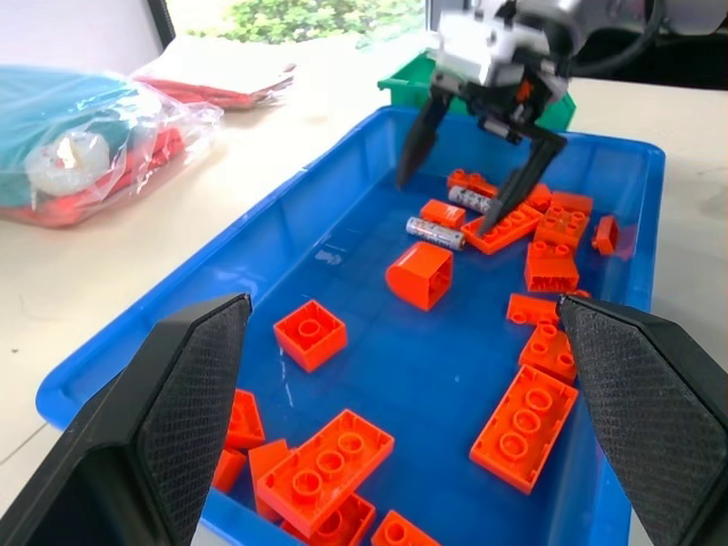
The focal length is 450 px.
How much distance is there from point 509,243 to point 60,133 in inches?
16.15

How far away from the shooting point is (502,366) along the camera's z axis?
25.2 cm

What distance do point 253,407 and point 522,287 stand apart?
0.609ft

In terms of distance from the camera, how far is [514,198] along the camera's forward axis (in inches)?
11.42

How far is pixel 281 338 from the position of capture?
265 mm

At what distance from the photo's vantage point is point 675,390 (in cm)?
6.6

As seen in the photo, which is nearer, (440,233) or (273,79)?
(440,233)

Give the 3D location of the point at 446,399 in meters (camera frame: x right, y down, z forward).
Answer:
(0.045, 0.068, 0.241)

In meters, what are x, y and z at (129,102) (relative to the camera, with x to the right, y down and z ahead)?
(-0.244, -0.180, 0.458)

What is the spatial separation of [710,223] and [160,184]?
1.647ft

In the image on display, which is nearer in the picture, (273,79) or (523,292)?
(523,292)

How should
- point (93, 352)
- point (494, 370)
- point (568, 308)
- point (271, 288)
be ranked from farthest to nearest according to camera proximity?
point (271, 288), point (494, 370), point (93, 352), point (568, 308)

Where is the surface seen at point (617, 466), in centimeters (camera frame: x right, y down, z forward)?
(4.6, 3.5, 8.0)

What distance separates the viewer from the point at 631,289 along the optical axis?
0.687ft

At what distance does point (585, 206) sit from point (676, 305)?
0.092 metres

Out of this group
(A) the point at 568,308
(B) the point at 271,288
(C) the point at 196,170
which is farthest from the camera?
(C) the point at 196,170

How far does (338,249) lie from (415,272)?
0.080m

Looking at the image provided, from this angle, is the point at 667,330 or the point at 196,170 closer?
the point at 667,330

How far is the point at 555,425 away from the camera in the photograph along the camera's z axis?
0.670ft

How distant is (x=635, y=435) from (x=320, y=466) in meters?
0.140

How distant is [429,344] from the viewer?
272 millimetres

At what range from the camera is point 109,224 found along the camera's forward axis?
41.5cm

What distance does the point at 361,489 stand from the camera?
20.5 cm
